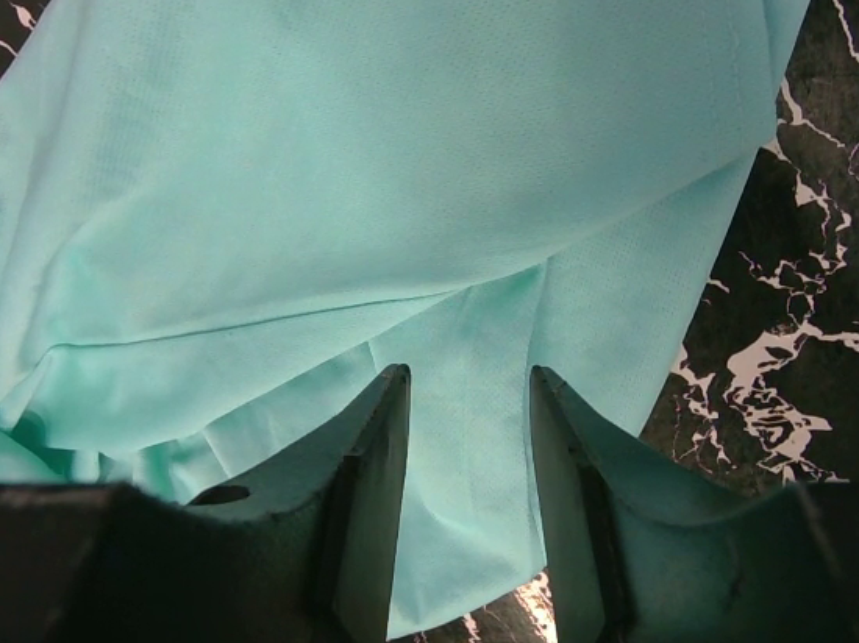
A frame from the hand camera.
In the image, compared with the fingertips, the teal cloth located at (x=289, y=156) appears higher.
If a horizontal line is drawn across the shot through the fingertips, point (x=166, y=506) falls below it.
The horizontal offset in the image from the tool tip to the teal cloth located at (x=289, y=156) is 5.7 cm left.
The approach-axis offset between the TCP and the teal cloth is 8.1 cm.
